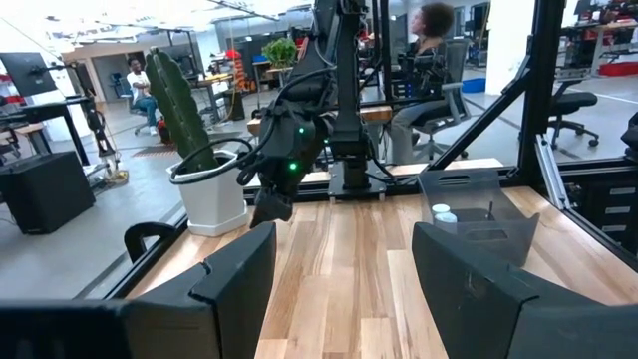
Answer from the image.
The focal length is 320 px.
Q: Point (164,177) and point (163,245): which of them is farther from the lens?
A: point (164,177)
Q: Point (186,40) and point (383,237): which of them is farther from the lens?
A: point (186,40)
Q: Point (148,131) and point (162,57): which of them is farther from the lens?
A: point (148,131)
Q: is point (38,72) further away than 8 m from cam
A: No
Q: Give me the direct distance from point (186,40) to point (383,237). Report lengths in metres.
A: 4.80
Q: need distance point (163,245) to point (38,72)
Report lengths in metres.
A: 4.13
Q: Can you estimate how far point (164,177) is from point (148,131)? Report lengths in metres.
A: 1.84
